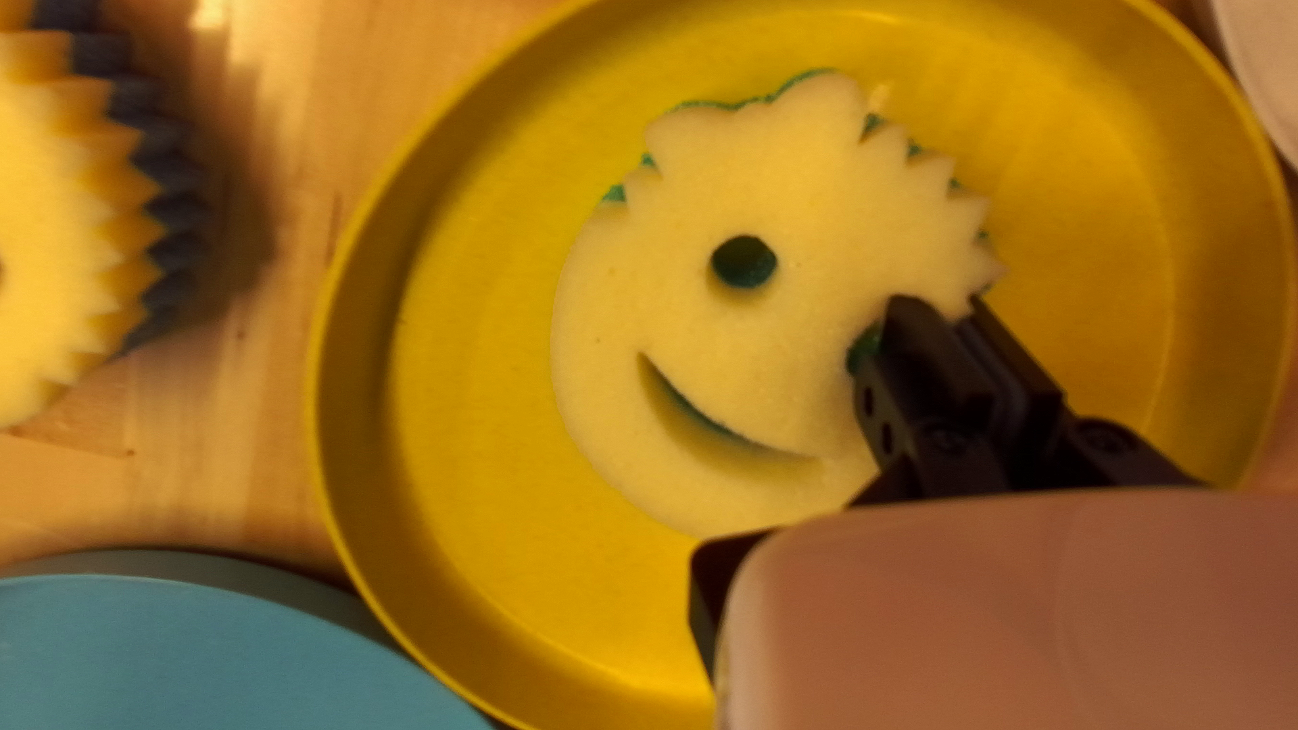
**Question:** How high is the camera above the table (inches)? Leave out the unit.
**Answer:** 7.2

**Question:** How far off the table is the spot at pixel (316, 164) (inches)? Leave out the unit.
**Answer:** 0.0

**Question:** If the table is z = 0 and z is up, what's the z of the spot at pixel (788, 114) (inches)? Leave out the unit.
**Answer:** 1.3

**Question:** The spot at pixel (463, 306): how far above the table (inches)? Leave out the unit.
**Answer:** 0.0

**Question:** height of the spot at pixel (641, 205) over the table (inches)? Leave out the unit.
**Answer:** 1.2

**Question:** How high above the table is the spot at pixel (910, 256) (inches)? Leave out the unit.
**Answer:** 1.7

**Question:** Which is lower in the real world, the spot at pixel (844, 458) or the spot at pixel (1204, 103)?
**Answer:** spot at pixel (1204, 103)

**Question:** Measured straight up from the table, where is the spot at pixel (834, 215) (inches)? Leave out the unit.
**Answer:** 1.5

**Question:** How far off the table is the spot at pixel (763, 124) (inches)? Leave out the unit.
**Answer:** 1.3

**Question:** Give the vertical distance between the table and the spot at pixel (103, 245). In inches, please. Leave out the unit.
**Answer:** 1.5

